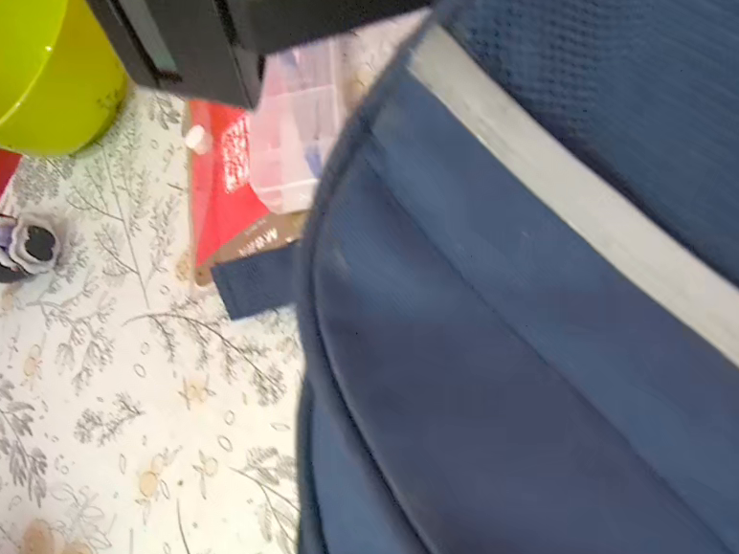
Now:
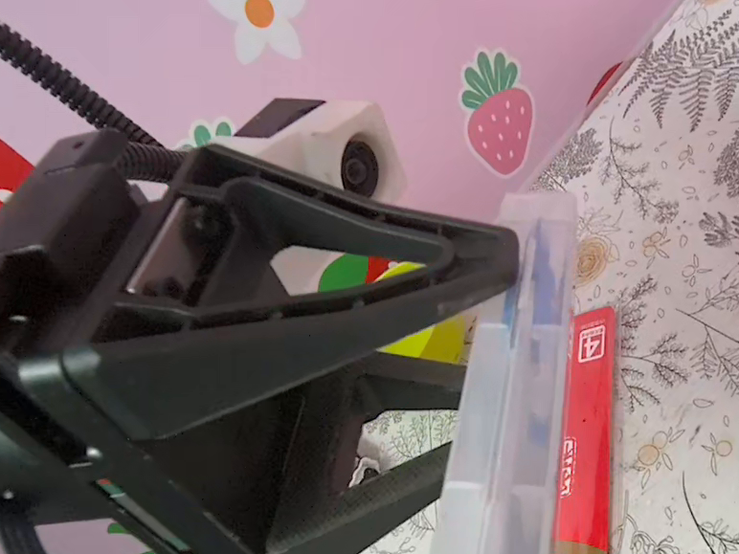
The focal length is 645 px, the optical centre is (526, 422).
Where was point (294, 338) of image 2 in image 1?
moved
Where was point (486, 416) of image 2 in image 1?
moved
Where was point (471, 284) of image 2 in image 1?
moved
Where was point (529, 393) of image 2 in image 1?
moved
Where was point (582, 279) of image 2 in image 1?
out of view
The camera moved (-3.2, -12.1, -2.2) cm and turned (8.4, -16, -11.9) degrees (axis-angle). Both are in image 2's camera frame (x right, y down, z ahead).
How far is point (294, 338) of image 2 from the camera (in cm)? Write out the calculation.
In image 1: it moved, so can't triangulate
Estimated depth ≈ 12.1 cm
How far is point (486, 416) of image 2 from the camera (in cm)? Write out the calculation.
In image 1: it moved, so can't triangulate
Estimated depth ≈ 12.0 cm
